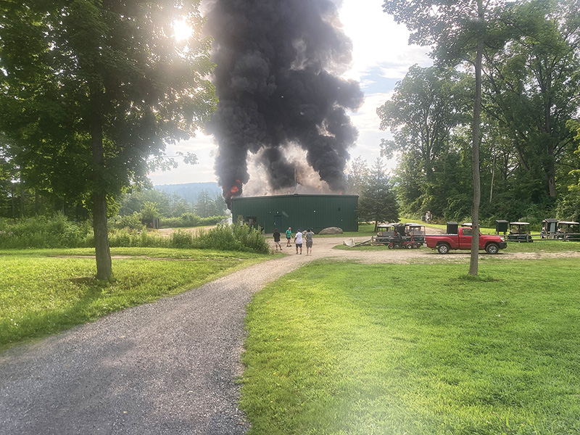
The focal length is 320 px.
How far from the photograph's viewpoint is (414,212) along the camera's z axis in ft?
171

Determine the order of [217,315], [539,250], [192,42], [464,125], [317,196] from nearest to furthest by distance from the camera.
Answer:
[217,315], [192,42], [539,250], [317,196], [464,125]

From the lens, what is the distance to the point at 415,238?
21.5 meters

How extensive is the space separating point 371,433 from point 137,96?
1002cm

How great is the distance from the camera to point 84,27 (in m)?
7.80

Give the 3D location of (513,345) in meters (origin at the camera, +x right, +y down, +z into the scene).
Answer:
(3.30, 1.89, 4.67)

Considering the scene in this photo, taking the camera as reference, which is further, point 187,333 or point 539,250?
point 539,250

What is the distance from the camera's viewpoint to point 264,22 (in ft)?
121

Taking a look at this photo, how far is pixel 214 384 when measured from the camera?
4.00 meters

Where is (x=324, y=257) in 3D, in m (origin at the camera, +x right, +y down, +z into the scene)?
(1.84, 2.11, 16.91)

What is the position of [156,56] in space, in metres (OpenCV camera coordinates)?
(-4.07, -4.90, 9.62)

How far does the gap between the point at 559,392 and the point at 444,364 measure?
114cm

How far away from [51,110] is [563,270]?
16.6 metres

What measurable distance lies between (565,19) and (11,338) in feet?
156

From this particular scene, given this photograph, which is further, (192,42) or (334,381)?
(192,42)

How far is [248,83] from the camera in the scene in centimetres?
3384

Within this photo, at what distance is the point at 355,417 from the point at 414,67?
5237 cm

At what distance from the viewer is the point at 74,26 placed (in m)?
8.05

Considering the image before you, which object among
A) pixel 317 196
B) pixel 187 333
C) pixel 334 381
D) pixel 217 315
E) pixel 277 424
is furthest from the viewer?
pixel 317 196

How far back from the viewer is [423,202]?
48031mm

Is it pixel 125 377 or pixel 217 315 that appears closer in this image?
pixel 125 377

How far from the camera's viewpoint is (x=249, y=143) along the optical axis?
1329 inches

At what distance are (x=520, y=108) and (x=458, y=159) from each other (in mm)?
12626
